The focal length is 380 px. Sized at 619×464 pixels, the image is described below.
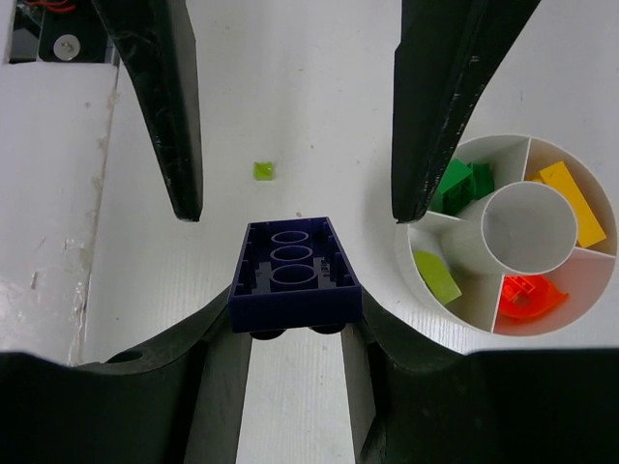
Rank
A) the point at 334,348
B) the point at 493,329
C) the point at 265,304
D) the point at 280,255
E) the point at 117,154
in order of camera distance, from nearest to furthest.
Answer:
the point at 265,304
the point at 280,255
the point at 493,329
the point at 334,348
the point at 117,154

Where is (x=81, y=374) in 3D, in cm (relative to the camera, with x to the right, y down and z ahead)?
(-2.5, 1.5, 4.1)

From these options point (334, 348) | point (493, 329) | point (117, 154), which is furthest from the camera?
point (117, 154)

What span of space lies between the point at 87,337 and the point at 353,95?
36.0 centimetres

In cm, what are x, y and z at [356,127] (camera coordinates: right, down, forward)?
(4.5, -10.9, 38.5)

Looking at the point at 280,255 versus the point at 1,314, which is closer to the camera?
the point at 280,255

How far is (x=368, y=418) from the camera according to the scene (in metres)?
0.076

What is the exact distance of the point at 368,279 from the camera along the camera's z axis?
366mm

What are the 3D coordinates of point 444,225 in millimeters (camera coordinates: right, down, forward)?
(103, -7, 296)

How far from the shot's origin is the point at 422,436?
0.051 meters

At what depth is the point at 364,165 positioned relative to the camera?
1.247 feet

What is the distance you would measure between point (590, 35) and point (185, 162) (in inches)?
18.27

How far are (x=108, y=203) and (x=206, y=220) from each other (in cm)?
10.5

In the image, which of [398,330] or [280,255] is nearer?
[398,330]

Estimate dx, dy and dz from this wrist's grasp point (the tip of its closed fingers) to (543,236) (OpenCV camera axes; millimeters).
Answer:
(168, -18, 117)

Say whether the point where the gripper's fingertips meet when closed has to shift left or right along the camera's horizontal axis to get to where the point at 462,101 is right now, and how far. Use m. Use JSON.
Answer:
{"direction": "right", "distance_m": 0.041}

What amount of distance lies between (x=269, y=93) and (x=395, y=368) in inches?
14.89

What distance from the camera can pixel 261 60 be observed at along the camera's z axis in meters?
0.401

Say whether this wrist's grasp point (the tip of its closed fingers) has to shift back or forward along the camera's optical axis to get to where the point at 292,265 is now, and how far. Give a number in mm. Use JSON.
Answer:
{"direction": "back", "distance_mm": 41}

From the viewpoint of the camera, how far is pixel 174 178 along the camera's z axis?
0.097 m

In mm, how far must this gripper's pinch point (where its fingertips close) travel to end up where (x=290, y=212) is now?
234

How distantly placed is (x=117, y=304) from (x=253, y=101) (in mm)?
247

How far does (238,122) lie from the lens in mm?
394

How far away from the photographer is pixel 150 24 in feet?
0.243

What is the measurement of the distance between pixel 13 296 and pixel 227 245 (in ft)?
0.741

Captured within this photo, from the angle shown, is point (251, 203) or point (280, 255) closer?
point (280, 255)

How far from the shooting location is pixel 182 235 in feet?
1.253
